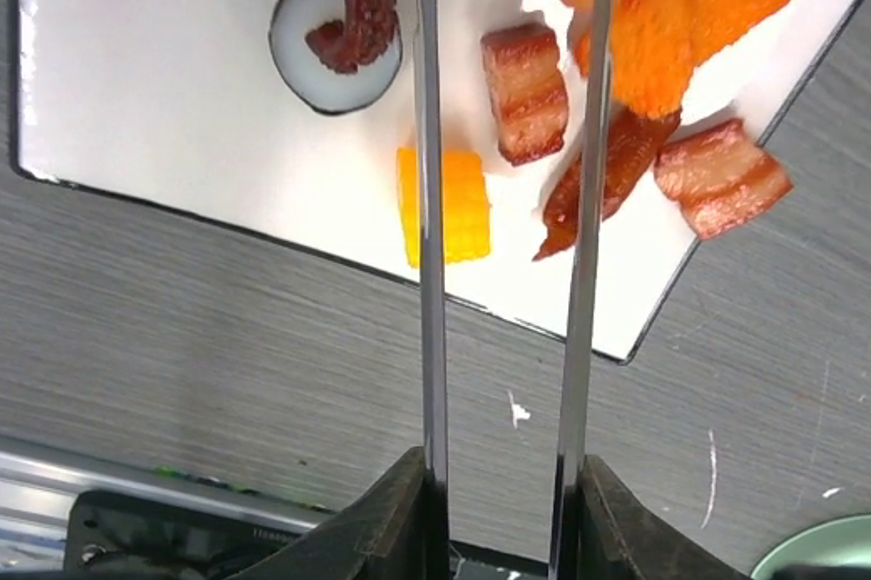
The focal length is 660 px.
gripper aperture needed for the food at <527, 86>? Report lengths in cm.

2.1

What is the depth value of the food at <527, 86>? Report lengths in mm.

184

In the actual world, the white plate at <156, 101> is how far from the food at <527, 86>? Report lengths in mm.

107

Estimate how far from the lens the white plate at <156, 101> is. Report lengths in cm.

18.6

